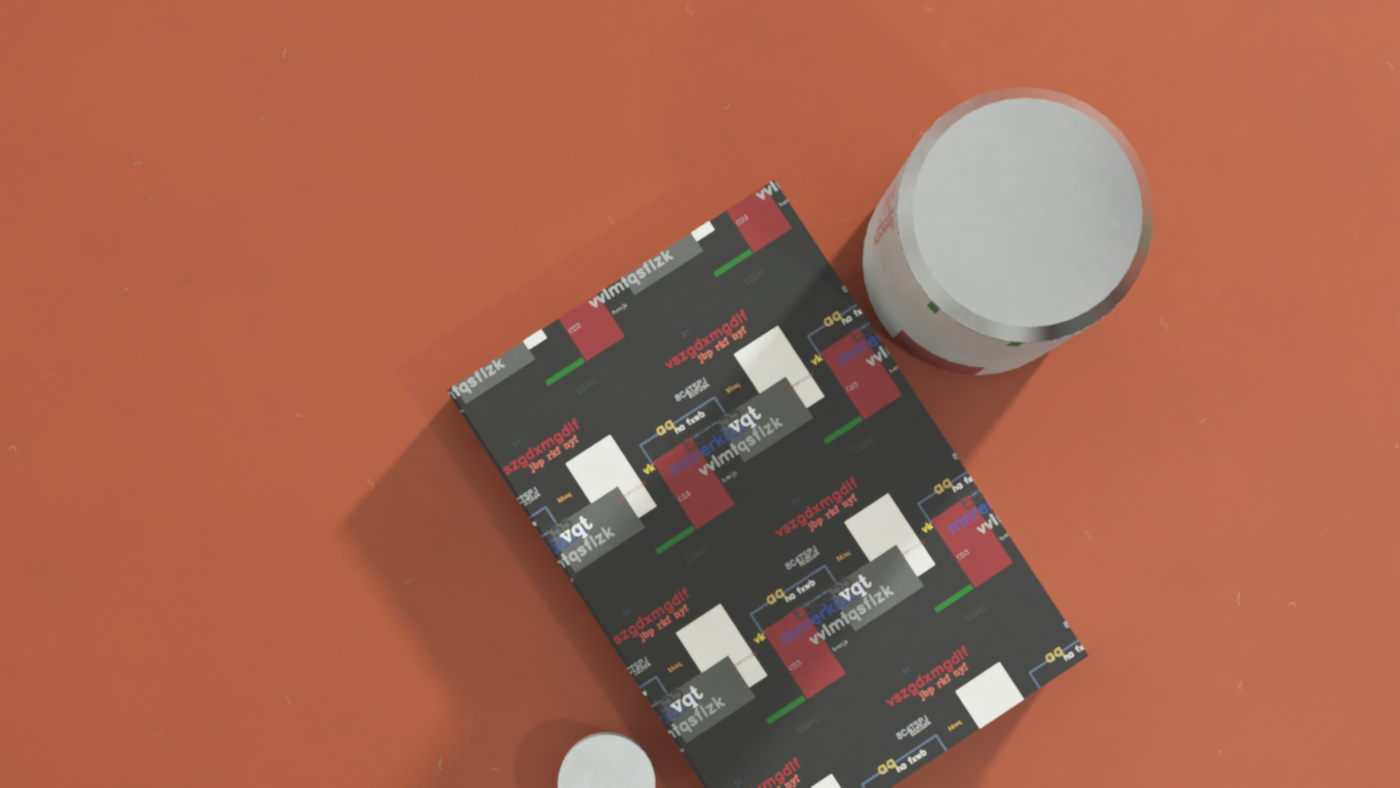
The distance separating the can located at (1007, 231) and the book located at (766, 514) is roughly 13.2 centimeters.
The z-distance from the camera to the can located at (1007, 231) is 74.5 centimeters.
The surface at (1082, 198) has a depth from the camera of 74.6 centimeters.
The straight-line distance between the surface at (907, 344) and the surface at (247, 623) is 23.0 centimeters.
A string stretched from the surface at (1082, 198) to the surface at (852, 705) would measure 18.0 centimeters.
The straight-line distance between the surface at (1139, 144) and the surface at (723, 406) is 16.6 centimeters.
The book located at (766, 514) sits 82.1 centimeters from the camera.
